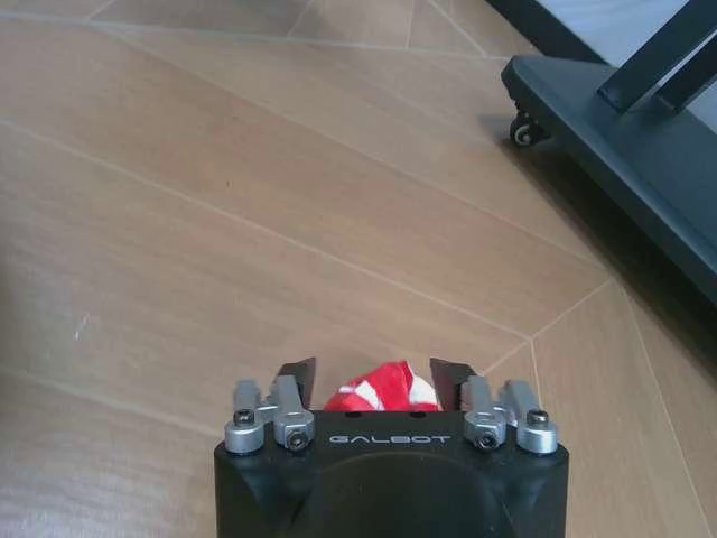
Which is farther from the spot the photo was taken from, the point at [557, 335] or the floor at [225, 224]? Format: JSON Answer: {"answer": "point at [557, 335]"}
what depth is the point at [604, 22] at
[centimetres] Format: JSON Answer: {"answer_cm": 79.2}
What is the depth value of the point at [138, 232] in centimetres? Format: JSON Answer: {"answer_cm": 25.9}
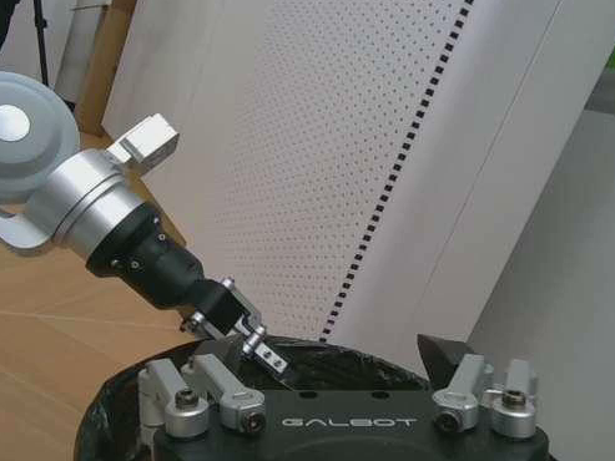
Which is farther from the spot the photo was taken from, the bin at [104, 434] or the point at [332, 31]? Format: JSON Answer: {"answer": "point at [332, 31]"}
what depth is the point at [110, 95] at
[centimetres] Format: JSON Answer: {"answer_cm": 231.0}
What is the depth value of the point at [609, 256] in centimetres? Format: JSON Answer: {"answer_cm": 89.1}
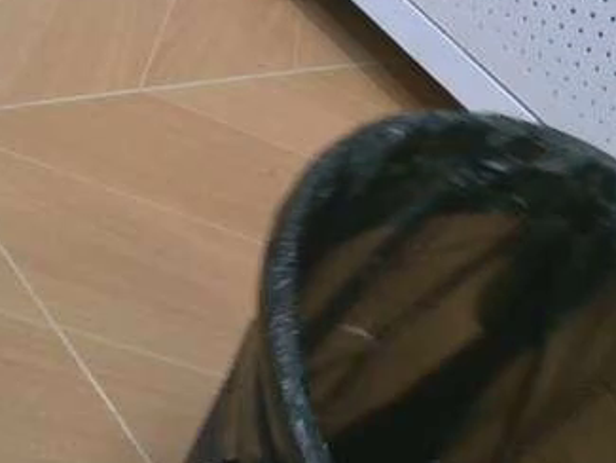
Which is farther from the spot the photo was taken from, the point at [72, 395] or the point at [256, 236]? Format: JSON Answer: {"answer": "point at [256, 236]"}
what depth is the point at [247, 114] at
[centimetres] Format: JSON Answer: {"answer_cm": 71.9}
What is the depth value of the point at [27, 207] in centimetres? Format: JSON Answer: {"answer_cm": 52.2}
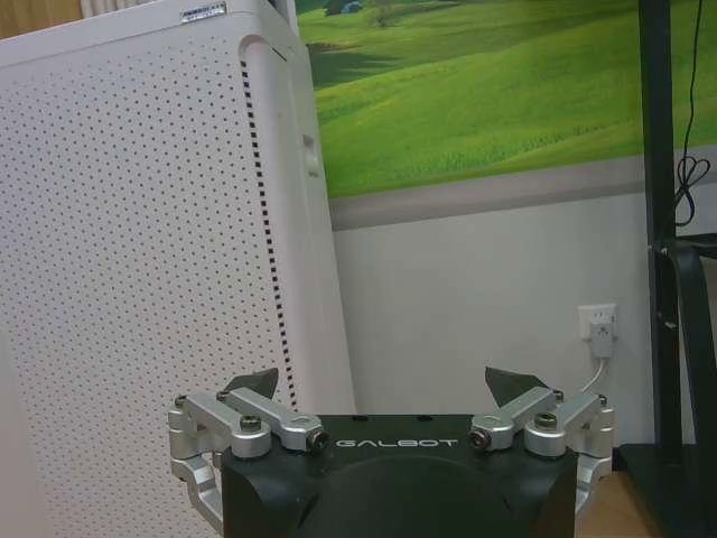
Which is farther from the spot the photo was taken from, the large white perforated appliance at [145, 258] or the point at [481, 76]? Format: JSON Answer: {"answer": "point at [481, 76]"}
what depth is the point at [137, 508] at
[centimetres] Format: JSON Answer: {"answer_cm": 76.1}
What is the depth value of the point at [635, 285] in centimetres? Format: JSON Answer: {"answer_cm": 105.1}
